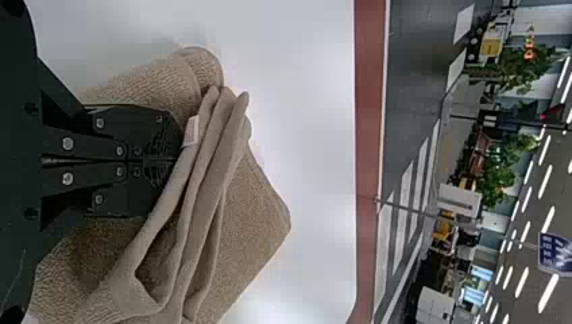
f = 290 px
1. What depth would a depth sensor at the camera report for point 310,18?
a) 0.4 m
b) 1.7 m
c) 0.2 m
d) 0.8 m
a) 0.4 m
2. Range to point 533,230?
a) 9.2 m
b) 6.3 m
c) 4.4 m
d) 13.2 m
a) 9.2 m
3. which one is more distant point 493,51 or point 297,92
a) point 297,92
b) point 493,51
b) point 493,51
